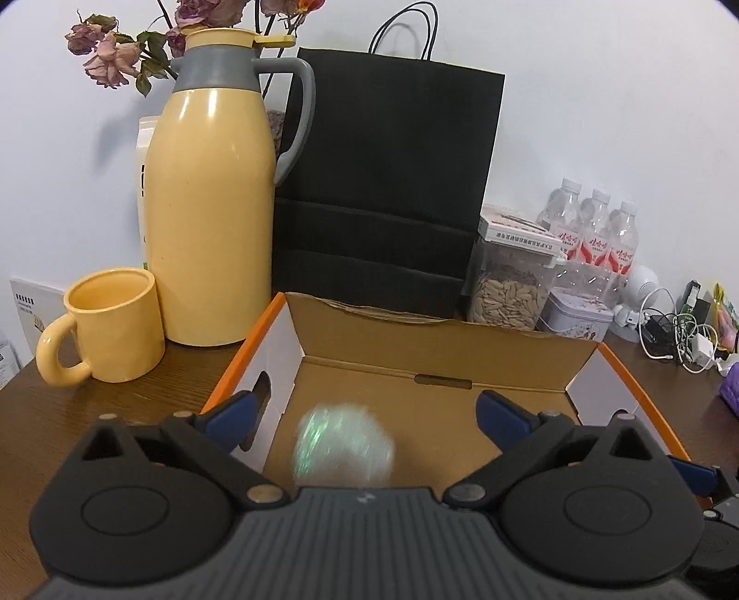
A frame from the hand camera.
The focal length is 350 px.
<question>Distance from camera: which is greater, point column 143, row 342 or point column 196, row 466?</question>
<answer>Point column 143, row 342.</answer>
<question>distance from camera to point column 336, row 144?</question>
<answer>37.9 centimeters.</answer>
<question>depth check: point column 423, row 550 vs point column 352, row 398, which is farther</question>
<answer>Point column 352, row 398.</answer>
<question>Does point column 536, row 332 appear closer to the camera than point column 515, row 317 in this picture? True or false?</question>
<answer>True.</answer>
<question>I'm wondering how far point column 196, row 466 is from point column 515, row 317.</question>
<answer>43.3 centimeters.</answer>
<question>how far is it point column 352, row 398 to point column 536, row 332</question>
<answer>18.4 centimeters.</answer>
